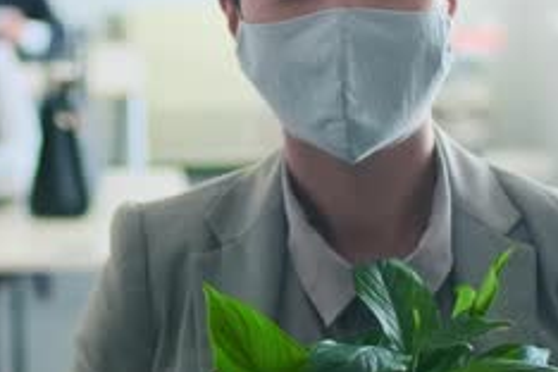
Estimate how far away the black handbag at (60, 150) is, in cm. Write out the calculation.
Endpoints: (61, 83), (61, 218)
True size ≈ 31.0 cm
Size in the image = 218 - 83 = 135 px
Focal length ≈ 1660 px
Depth = focal length × true size / size in the image = 1660 × 31.0 / 135 = 381.2 cm
